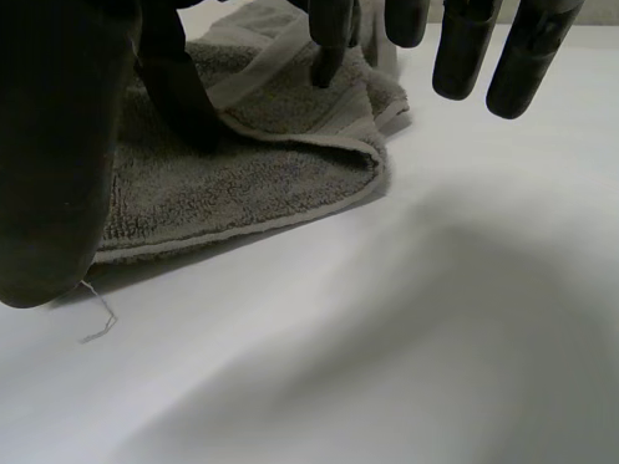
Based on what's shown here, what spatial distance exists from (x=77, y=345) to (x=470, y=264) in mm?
151

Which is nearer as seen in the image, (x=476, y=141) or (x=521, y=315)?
(x=521, y=315)

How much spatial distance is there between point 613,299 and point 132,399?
0.163 meters

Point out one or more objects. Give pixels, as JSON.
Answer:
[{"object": "loose thread", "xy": [111, 316]}]

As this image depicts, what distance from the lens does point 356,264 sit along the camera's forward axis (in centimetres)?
20.0

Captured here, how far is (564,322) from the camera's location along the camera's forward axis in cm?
16.1

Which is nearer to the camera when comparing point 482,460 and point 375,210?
point 482,460

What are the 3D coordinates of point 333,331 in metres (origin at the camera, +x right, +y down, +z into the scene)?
(0.008, 0.034, 0.169)

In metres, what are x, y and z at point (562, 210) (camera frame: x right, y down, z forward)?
(0.113, -0.010, 0.219)

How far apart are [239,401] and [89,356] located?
6.2 centimetres

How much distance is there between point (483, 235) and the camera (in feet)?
0.681

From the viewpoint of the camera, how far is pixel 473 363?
0.496 feet

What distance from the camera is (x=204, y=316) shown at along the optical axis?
184mm

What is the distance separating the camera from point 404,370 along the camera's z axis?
152 millimetres

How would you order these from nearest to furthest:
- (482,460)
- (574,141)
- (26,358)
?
1. (482,460)
2. (26,358)
3. (574,141)

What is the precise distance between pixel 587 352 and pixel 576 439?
1.28 inches

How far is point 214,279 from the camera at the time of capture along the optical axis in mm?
202

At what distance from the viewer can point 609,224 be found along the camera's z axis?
0.206 metres
